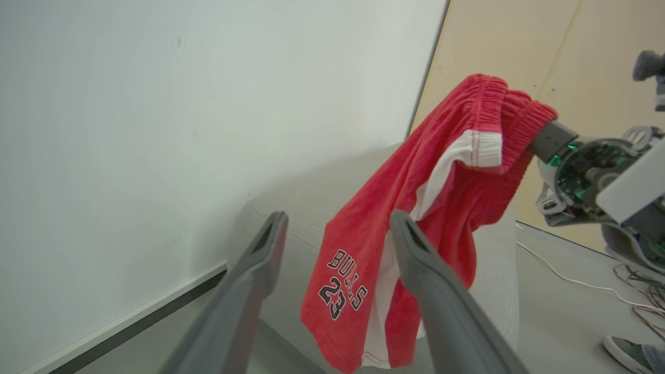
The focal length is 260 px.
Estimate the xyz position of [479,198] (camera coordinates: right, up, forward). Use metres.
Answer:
(0.102, -0.013, 0.173)

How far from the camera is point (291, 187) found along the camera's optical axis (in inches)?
22.87

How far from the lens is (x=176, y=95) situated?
0.43 meters

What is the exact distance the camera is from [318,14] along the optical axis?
634 mm

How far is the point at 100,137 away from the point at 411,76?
49.48 inches

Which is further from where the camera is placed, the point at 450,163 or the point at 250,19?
the point at 250,19

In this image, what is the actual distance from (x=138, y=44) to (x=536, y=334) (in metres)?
1.19

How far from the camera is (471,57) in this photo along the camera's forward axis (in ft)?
4.09

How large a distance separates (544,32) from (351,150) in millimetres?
1012

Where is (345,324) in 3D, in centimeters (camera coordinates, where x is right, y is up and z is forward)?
(1.3, -13.2, 22.9)

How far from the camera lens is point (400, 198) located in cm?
17.4

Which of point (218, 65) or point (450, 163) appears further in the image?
point (218, 65)

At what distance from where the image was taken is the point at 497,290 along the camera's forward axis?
0.41m

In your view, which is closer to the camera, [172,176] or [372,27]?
[172,176]

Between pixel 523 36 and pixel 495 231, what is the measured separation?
3.475 feet

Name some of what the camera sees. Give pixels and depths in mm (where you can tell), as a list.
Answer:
- white cord [571,280]
- clothing [441,171]: 155 mm

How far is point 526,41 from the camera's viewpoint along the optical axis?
1.12 m

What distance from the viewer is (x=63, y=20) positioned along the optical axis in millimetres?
278
